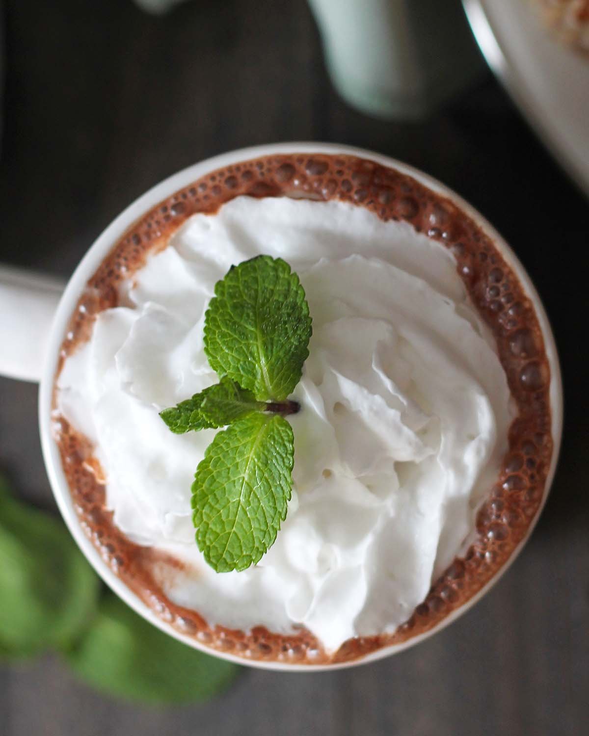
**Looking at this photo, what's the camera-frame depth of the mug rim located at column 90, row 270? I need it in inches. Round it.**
approximately 8 in

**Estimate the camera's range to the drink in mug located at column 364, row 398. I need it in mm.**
approximately 174 mm

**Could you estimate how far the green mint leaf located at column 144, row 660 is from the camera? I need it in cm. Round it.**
approximately 25 cm

